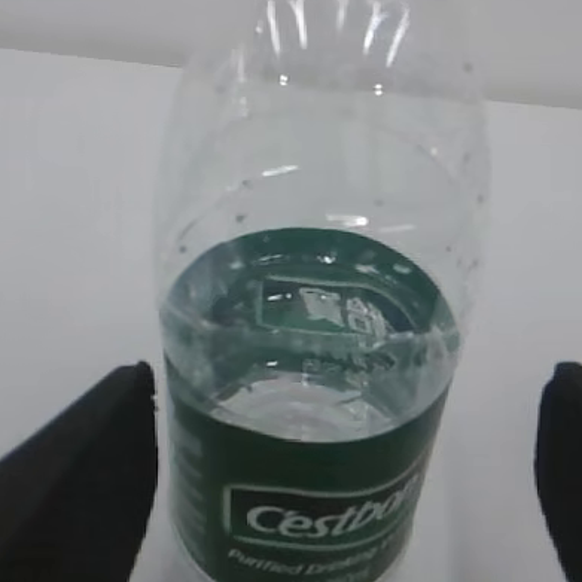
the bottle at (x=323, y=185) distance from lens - 328 millimeters.
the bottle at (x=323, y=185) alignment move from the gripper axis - Left by 6 millimeters; down by 41 millimeters.
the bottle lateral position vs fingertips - Left by 6 millimeters.
